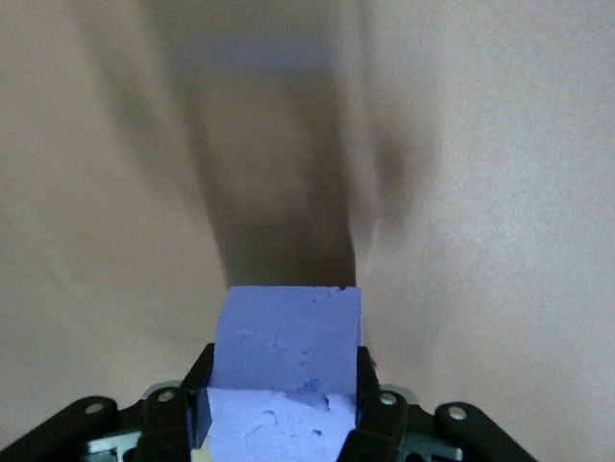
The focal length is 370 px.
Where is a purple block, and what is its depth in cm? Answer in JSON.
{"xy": [284, 339], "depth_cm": 13.9}
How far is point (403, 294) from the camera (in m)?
0.186
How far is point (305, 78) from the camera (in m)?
0.149
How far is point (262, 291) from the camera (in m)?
0.164
